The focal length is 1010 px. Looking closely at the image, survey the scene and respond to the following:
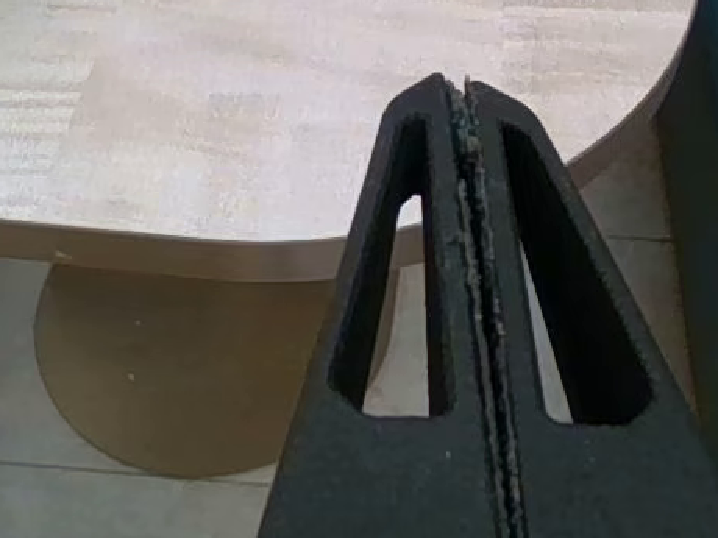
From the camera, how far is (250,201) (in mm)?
291

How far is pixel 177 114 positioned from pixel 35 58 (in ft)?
0.181

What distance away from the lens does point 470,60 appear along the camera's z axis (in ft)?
1.045

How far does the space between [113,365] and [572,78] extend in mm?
846

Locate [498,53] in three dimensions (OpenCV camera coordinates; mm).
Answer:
(45, -70, 320)

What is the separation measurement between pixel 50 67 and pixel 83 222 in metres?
0.060

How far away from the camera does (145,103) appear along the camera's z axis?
30.5cm

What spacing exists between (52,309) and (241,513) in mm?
315

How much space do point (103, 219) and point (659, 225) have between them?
36.85 inches

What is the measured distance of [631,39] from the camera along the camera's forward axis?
0.322m

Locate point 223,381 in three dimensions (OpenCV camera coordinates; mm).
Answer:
(-141, 114, 1073)

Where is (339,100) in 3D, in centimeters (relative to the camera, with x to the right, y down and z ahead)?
(-0.6, -5.2, 30.8)

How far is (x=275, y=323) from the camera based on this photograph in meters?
1.106

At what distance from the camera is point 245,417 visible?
105.4 cm

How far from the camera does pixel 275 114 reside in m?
0.304

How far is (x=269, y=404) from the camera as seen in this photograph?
3.463ft

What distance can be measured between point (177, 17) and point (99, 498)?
30.17 inches

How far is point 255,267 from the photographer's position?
292 millimetres
